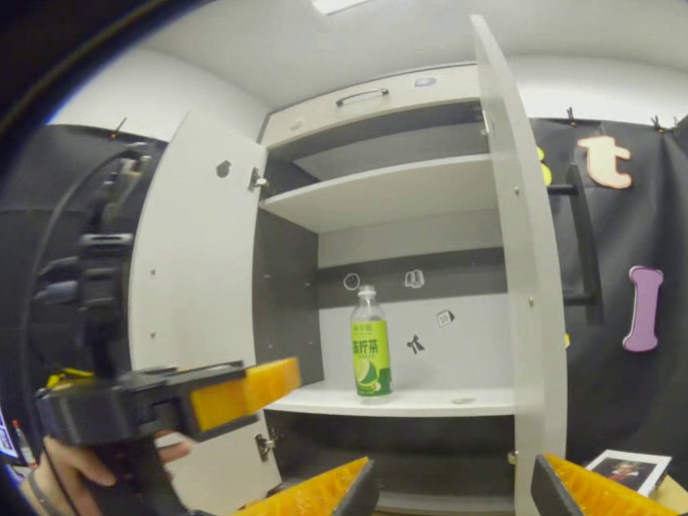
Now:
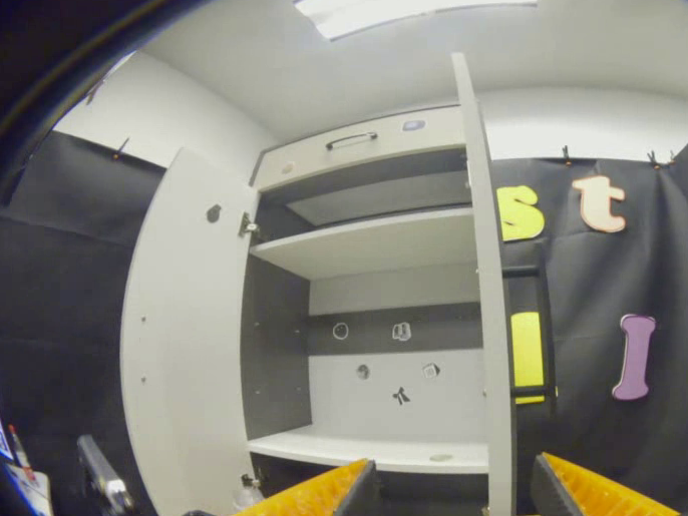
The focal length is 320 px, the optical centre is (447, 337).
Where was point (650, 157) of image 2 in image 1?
[654, 122]
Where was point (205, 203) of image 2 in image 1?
[214, 160]
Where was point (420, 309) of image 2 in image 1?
[432, 256]
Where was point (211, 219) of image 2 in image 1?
[220, 174]
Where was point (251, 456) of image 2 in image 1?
[264, 414]
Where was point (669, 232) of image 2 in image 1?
[674, 191]
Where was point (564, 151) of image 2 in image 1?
[568, 113]
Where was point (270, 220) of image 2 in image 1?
[278, 176]
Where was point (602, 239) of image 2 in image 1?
[609, 195]
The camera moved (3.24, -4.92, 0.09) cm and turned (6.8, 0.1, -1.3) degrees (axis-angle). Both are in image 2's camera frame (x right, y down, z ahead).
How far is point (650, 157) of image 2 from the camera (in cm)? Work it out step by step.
Same point in image 1: (654, 122)
Lens distortion: too large to triangulate
Depth ≈ 90.8 cm
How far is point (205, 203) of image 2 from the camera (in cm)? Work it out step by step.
Same point in image 1: (214, 160)
Lens distortion: too large to triangulate
Depth ≈ 40.8 cm
